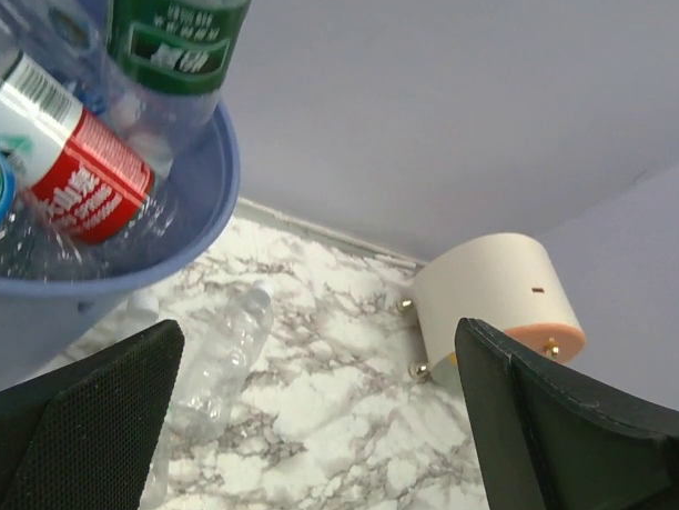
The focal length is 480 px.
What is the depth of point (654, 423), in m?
0.07
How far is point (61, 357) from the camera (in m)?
0.43
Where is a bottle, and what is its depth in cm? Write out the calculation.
Pixel: (216, 368)
Opposite edges: (183, 439), (255, 283)
Span in pixels = √((255 - 183)² + (439 - 283)²) = 172 px
Physical span ≈ 19.9 cm
Distance from the camera = focal length · physical span / span in pixels = 480 · 19.9 / 172 = 55.5 cm
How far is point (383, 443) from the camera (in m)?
0.69
